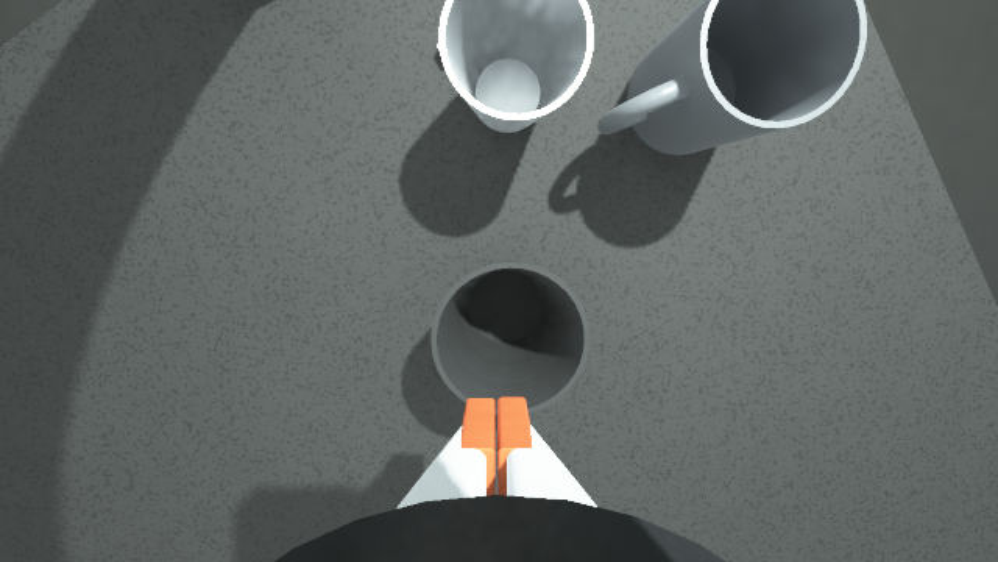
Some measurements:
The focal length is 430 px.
You're looking through the wrist camera. How would you move to aim straight at the cup at column 515, row 56 (inches)?
=> right by 0.5 inches / up by 7.2 inches
Say how the jaws should travel, in their own frame, to arrive at the mug at column 747, row 66. Answer in inches.
=> right by 6.2 inches / up by 6.9 inches / forward by 5.2 inches
how much do i slide the jaws over and up or down so they're lined up on the surface at column 785, row 74
Answer in inches.
=> right by 6.4 inches / up by 6.2 inches
